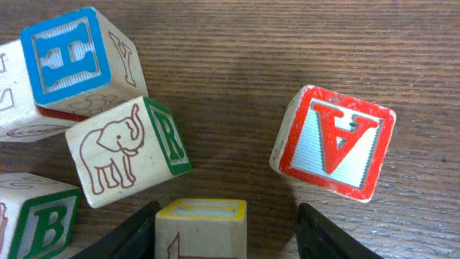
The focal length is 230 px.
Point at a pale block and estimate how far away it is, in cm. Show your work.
Position in the image: (126, 146)
Edges: (77, 169), (177, 128)
Apparent size = sqrt((177 - 77)^2 + (169 - 128)^2) = 108 px
Actual size: about 4.1 cm
Depth = focal length * actual size / apparent size = 230 * 4.1 / 108 = 8.7 cm
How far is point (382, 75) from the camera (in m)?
0.109
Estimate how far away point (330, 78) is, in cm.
11.1
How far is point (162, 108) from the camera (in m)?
0.100
